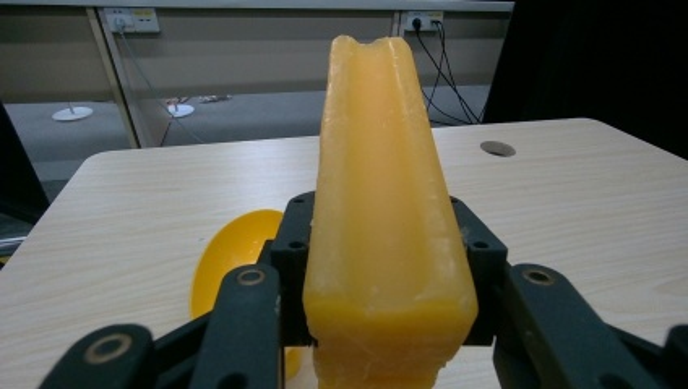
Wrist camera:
Depth-wise, of the point at (460, 136) and the orange block seen at (382, 201), the nearer is the orange block seen at (382, 201).
Looking at the point at (354, 232) and the point at (487, 47), the camera sits closer to the point at (354, 232).
From the lens, the point at (541, 76) is about 131.3 cm away.
The point at (231, 34) is at a depth of 150.4 cm.
In this image, the depth of the point at (167, 328) is roughly 25.5 cm.
